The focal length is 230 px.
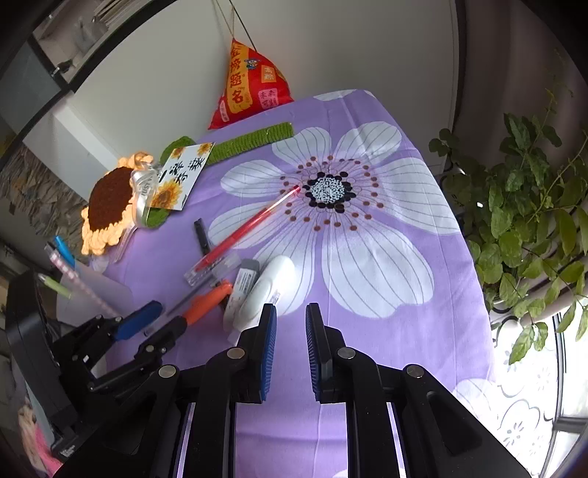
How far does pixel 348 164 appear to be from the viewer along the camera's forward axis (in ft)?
0.72

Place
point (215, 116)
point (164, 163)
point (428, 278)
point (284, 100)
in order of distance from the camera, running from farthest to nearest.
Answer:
point (215, 116), point (284, 100), point (164, 163), point (428, 278)

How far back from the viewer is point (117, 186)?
0.28 m

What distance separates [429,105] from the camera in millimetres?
479

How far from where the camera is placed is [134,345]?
0.679 feet

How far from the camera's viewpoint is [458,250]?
149 millimetres

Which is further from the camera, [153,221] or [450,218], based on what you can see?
[153,221]

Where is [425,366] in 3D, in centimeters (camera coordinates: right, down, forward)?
(9.3, 8.0, 12.3)

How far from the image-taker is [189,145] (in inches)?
13.06

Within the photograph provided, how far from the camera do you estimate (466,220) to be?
387mm

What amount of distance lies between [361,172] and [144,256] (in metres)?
0.29

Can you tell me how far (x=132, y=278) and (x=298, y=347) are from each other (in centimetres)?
24.6

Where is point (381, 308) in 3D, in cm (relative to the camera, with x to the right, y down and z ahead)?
(6.6, 4.2, 15.3)

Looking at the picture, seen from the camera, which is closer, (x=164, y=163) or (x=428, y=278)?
(x=428, y=278)

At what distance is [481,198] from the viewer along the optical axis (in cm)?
30.2

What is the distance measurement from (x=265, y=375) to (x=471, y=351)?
147 millimetres

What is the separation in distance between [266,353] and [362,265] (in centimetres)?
11.5

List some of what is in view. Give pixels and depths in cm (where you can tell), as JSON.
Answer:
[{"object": "orange cutter", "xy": [208, 300], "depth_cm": 18.2}, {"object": "frosted cup", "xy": [94, 294]}, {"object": "green plant", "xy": [533, 206]}, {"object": "white correction tape", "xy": [268, 291], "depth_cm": 16.4}, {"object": "eraser", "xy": [243, 289], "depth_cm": 18.3}, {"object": "red pen", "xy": [250, 226], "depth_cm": 21.4}]
